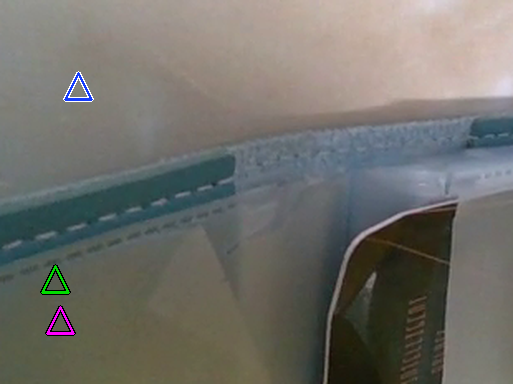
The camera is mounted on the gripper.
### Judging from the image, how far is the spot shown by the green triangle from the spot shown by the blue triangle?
2.1cm.

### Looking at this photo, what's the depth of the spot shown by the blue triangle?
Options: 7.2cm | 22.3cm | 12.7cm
7.2cm

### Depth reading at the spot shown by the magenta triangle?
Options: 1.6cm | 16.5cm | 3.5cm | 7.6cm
7.6cm

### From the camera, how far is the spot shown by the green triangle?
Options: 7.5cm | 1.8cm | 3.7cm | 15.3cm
7.5cm

